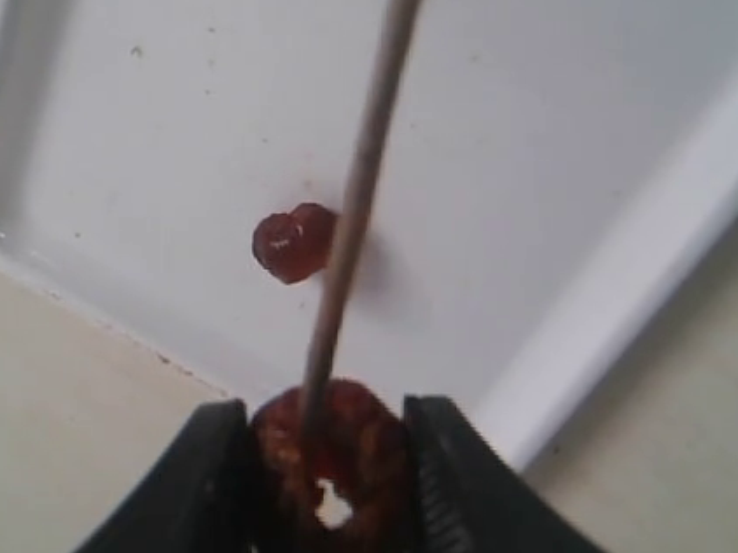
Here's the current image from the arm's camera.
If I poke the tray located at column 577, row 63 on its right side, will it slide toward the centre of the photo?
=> Yes
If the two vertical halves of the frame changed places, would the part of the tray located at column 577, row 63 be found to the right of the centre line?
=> No
